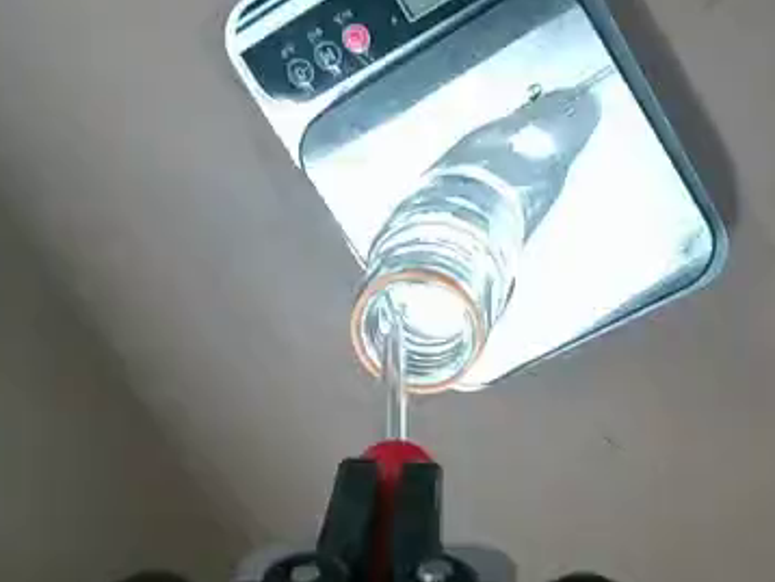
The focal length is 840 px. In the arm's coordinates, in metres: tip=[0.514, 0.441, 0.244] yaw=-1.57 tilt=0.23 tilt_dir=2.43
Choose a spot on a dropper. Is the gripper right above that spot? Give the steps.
Dropper: pixel (386, 466)
Where the gripper would land: (458, 306)
Offset right in the picture ≈ 0.001 m
Offset up in the picture ≈ 0.013 m, ignoring height (the point only appears below the landing spot because of the viewpoint)
Picture right, in the arm's axes = (cos(yaw), sin(yaw)) = (cos(-1.57), sin(-1.57)) = (0.001, -1.000)
Picture up, in the arm's axes = (-sin(yaw), cos(yaw)) = (1.000, 0.001)
Move = offset right × picture right + offset up × picture up = 0.001 × (0.001, -1.000) + 0.013 × (1.000, 0.001) = (0.013, -0.001) m
Target = tip + move = (0.514, 0.441) + (0.013, -0.001) = (0.527, 0.440) m
Length of the move = √(0.013² + (-0.001)²) = 0.013 m
Lined up (within 0.02 m)? 0.013 < 0.02, so yes
